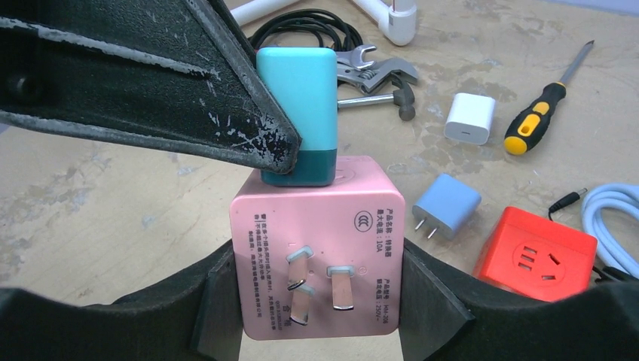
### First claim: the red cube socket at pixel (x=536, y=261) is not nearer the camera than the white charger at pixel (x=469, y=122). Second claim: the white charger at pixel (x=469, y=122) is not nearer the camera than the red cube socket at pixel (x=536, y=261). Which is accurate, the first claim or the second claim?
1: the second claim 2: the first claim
1

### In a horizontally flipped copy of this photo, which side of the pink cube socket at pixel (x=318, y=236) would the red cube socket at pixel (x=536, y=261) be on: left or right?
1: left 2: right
1

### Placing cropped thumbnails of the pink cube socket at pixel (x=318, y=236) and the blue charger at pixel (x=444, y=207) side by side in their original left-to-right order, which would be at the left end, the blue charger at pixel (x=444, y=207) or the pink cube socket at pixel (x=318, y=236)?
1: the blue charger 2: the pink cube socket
2

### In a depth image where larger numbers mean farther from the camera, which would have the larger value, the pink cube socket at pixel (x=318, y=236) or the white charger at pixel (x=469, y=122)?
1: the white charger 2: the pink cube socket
1

